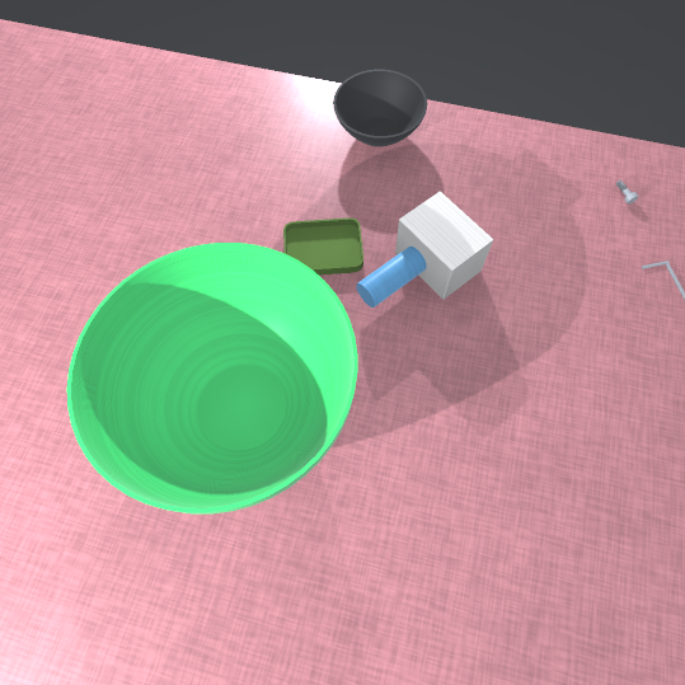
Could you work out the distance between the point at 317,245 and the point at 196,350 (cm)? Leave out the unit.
15
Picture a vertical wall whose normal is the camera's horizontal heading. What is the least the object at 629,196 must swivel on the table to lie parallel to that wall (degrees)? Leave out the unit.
67
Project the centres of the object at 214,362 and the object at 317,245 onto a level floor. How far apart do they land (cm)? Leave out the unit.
16
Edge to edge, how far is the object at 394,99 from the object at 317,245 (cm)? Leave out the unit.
8
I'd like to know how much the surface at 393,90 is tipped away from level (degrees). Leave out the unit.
57
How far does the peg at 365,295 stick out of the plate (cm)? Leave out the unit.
6
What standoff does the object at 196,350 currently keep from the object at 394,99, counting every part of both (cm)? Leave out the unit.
18
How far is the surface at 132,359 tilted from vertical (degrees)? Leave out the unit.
29
